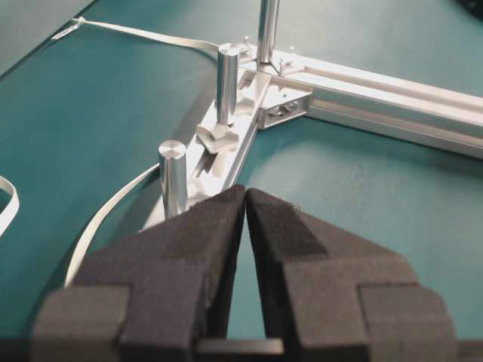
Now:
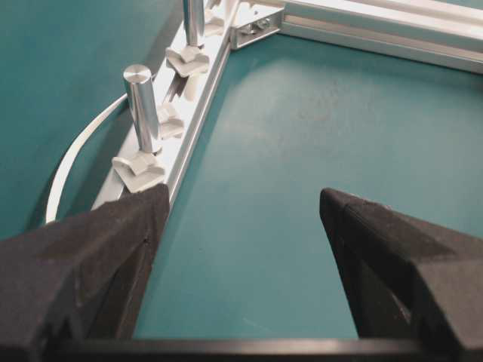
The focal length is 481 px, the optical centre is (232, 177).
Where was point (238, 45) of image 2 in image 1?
[265, 125]
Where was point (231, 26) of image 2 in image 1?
[260, 106]
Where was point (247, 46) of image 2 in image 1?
[273, 126]
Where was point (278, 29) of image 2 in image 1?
[304, 111]
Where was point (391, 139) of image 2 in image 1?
[418, 225]
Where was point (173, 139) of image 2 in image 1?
hidden
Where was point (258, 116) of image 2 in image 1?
[283, 195]
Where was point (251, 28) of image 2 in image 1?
[279, 110]
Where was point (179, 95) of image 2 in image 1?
[206, 171]
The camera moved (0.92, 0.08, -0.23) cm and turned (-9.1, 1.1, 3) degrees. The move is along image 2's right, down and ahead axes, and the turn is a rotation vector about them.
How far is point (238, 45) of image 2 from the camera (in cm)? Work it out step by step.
Match in image 1: (265, 125)
Lens distortion: small
Without the rotation = (265, 125) rotated by (9.1, -1.1, -3) degrees = (252, 44)
Disparity in x = 252 - 238 = 14 px
Pixels from centre = 252 - 232 = 20 px
Depth = (focal length * move right - pixels from centre * move ahead) / disparity = (481 * 0.92 - 20 * (-0.23)) / 14 = (442.52 - (-4.6)) / 14 = 447.12 / 14 = 31.9 cm
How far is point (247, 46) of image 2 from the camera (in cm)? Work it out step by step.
Match in image 1: (273, 126)
Lens distortion: small
Without the rotation = (273, 126) rotated by (9.1, -1.1, -3) degrees = (260, 45)
Disparity in x = 260 - 247 = 13 px
Pixels from centre = 260 - 232 = 28 px
Depth = (focal length * move right - pixels from centre * move ahead) / disparity = (481 * 0.92 - 28 * (-0.23)) / 13 = (442.52 - (-6.44)) / 13 = 448.96 / 13 = 34.5 cm
